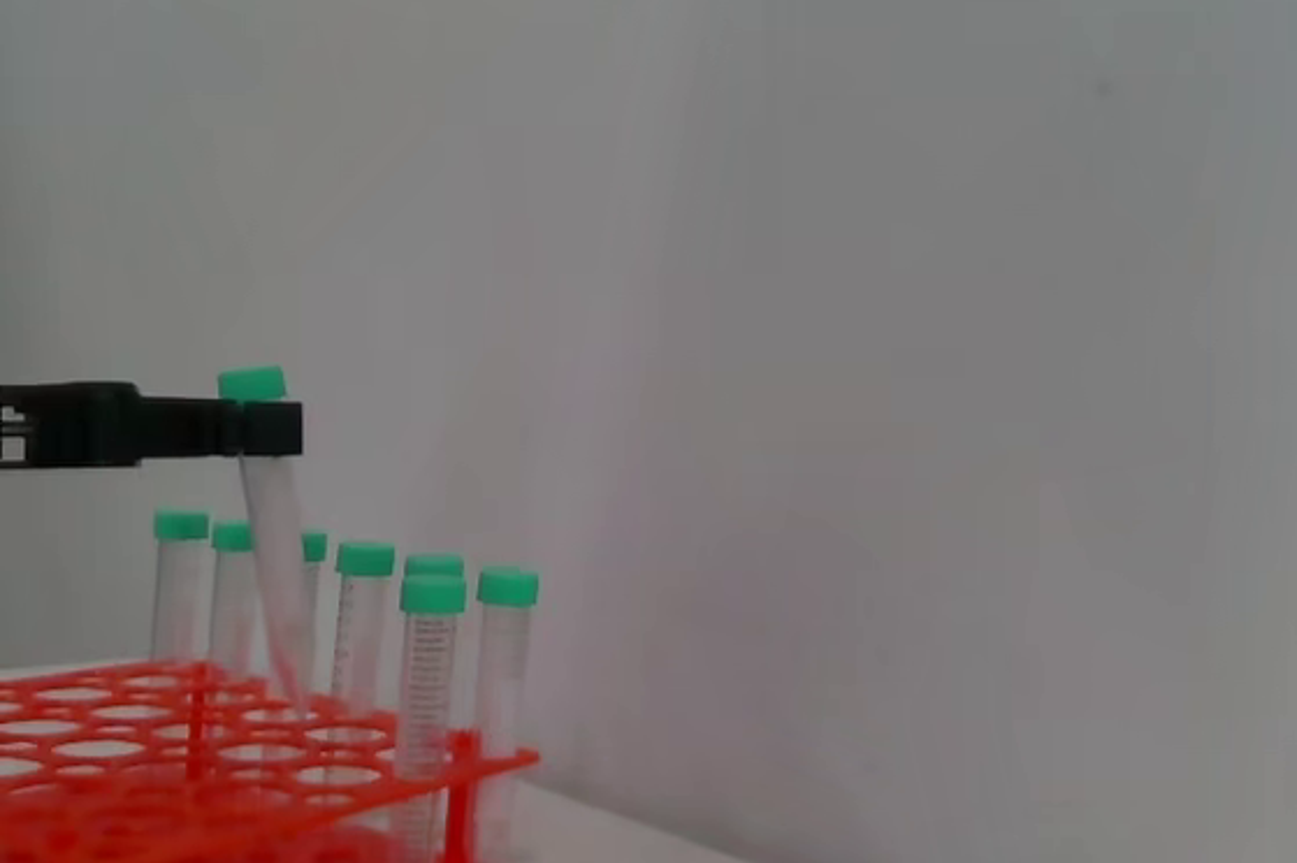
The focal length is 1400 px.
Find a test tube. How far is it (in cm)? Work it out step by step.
Pixel: (182, 530)
Endpoints: (178, 660), (181, 512)
Apparent size = √((181 - 178)² + (660 - 512)²) = 148 px
Actual size ≈ 5.7 cm
Depth = focal length · actual size / apparent size = 1400 · 5.7 / 148 = 53.9 cm
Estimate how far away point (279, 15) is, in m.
0.766
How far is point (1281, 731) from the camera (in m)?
0.462
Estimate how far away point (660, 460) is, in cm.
61.1
